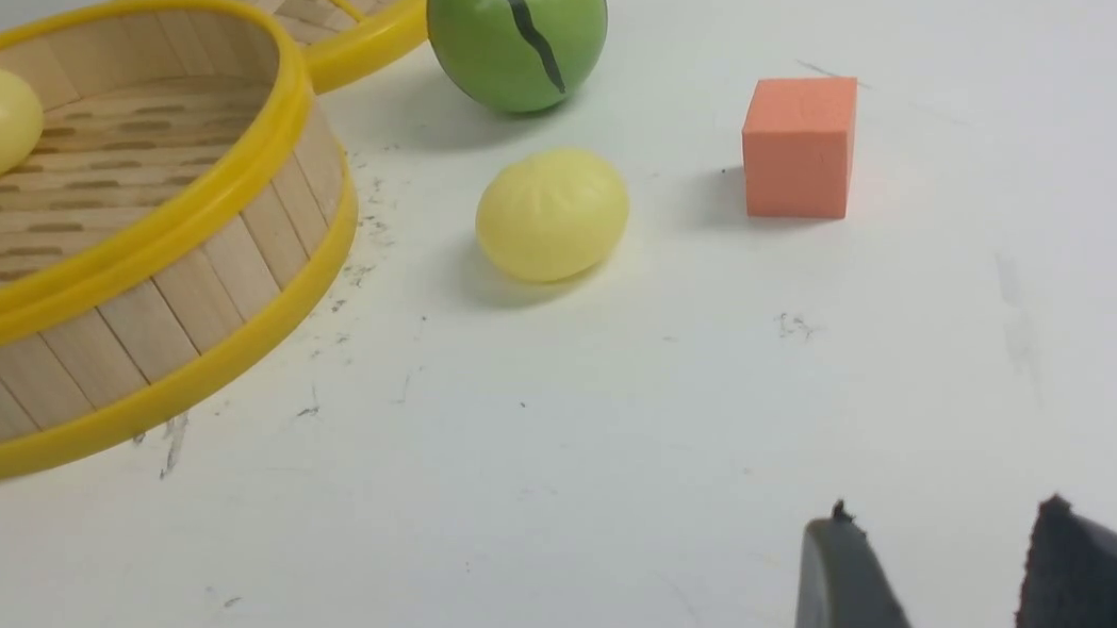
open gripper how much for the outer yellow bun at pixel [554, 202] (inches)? I'd estimate 2.0 inches.
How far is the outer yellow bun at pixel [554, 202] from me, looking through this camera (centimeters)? The depth is 31.0 centimeters.
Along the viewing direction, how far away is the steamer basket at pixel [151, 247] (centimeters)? Estimated at 29.5 centimeters.
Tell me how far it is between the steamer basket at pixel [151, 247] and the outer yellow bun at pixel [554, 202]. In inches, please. Around 4.9 inches.
